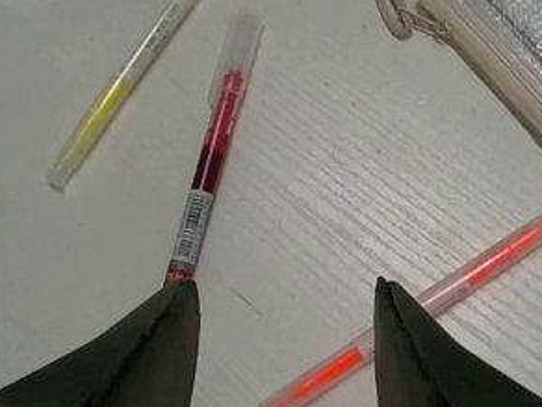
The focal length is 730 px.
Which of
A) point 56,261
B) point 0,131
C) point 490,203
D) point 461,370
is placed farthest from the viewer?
point 0,131

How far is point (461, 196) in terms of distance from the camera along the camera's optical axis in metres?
0.29

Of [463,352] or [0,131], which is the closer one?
[463,352]

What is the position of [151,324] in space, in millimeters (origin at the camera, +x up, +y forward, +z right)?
(-19, 116, -19)

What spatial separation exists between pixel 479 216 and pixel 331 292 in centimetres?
6.6

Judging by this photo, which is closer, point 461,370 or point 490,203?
point 461,370

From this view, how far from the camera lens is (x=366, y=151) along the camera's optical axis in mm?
298

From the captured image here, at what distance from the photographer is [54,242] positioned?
12.12 inches

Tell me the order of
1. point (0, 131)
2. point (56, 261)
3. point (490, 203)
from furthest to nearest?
1. point (0, 131)
2. point (56, 261)
3. point (490, 203)

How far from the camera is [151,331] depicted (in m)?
0.11

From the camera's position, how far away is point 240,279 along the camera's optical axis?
290 mm

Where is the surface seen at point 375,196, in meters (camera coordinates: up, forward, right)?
(0.003, 0.291, 0.042)

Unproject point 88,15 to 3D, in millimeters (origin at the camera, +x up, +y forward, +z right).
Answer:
(86, 339, -83)

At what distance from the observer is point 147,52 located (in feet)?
1.06

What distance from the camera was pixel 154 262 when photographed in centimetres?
29.8

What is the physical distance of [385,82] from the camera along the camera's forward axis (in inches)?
12.08

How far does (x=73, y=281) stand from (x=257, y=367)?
0.08 metres

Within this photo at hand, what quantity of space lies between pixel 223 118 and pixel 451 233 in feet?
0.34

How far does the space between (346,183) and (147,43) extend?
0.352ft

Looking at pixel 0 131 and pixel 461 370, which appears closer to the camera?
pixel 461 370

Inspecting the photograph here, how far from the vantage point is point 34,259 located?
30.7 centimetres

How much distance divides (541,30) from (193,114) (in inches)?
5.90

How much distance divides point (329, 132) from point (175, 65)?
0.250 feet
